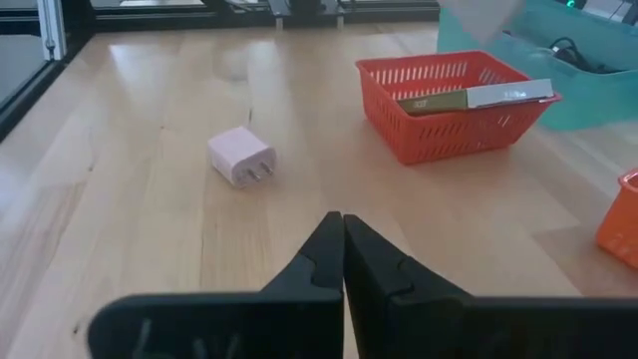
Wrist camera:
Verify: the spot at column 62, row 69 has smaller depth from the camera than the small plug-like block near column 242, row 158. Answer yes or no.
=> no
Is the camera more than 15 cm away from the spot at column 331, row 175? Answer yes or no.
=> yes
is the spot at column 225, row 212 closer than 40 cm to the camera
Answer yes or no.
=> yes
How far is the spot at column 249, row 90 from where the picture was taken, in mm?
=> I'd say 382 mm.
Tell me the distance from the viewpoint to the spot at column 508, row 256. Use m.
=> It's 0.220 m away.
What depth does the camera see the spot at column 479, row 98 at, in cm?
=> It's 24.0 cm away.
